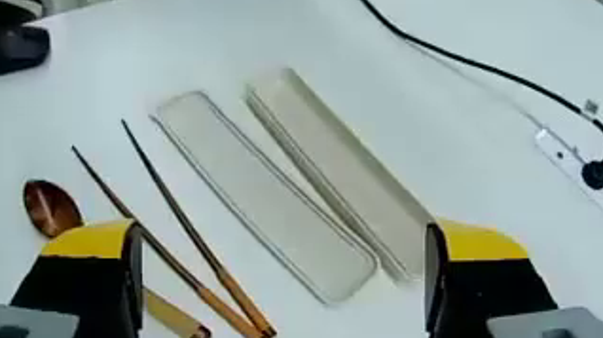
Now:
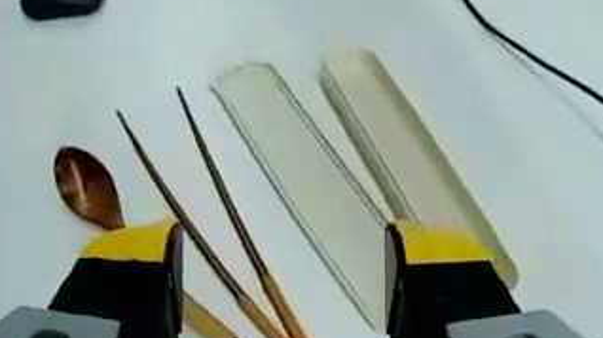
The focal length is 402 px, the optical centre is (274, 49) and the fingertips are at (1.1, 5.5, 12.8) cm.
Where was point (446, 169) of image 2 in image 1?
[372, 162]
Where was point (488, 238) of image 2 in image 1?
[421, 216]
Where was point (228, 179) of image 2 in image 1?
[175, 190]
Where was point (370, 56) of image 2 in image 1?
[290, 72]
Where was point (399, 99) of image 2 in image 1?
[318, 106]
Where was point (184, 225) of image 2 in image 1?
[140, 229]
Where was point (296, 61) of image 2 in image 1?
[226, 87]
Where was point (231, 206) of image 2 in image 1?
[180, 213]
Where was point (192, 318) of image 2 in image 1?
[157, 311]
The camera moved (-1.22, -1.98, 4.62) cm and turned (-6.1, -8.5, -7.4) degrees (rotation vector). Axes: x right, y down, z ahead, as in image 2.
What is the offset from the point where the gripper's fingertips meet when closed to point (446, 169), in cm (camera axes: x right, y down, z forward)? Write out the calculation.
Same point in image 1: (372, 162)
Lens distortion: too large to triangulate
Depth by eye ≈ 27.6 cm
Right of the camera ≈ 13.1 cm
Down from the camera ≈ 9.1 cm
Offset = (right, down, depth) - fingertips = (13.1, 9.1, 27.6) - (1.1, 5.5, 12.8) = (12.0, 3.6, 14.8) cm
Between the fingers? no
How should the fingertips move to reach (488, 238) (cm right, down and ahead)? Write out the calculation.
Same point in image 1: (421, 216)
Lens distortion: too large to triangulate
Depth by eye ≈ 23.8 cm
Right of the camera ≈ 15.5 cm
Down from the camera ≈ 13.6 cm
Offset = (right, down, depth) - fingertips = (15.5, 13.6, 23.8) - (1.1, 5.5, 12.8) = (14.4, 8.1, 11.0) cm
Between the fingers? no
